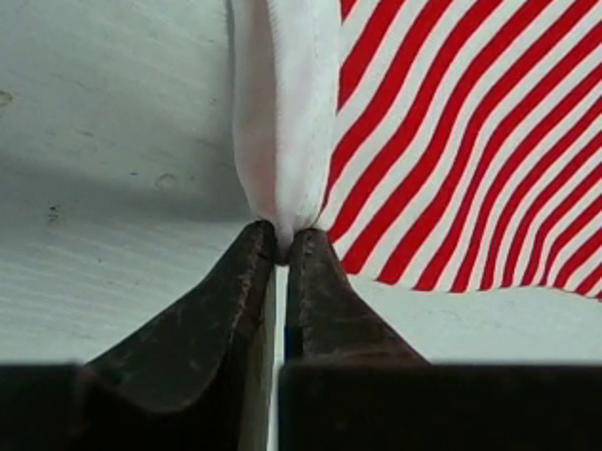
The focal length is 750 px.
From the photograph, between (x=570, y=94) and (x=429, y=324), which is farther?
(x=429, y=324)

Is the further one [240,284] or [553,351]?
[553,351]

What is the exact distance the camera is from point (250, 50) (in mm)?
127

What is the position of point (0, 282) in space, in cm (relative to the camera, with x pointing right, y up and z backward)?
(-5.8, -1.1, -14.7)

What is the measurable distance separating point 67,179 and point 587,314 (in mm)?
168

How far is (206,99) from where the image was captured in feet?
0.438

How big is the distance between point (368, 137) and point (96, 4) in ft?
0.201

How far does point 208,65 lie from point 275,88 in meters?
0.012

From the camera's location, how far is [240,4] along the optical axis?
4.77 inches

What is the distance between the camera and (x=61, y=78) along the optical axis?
0.400 ft

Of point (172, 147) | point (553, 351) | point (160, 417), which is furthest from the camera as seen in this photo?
point (553, 351)

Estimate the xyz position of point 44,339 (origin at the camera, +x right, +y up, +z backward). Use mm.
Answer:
(-54, -24, -162)

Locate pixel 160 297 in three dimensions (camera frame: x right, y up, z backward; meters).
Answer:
(-0.030, -0.015, -0.165)

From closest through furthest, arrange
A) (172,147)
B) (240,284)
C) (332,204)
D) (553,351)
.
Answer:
(240,284) → (172,147) → (332,204) → (553,351)

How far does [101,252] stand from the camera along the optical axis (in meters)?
0.151

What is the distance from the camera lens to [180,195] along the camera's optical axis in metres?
0.147

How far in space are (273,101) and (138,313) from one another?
0.201 feet

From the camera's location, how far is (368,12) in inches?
5.16

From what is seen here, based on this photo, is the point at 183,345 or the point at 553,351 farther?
the point at 553,351

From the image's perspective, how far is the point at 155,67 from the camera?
0.126 m

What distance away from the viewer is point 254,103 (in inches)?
5.28

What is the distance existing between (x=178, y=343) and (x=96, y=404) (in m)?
0.048

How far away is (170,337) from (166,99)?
0.054 meters
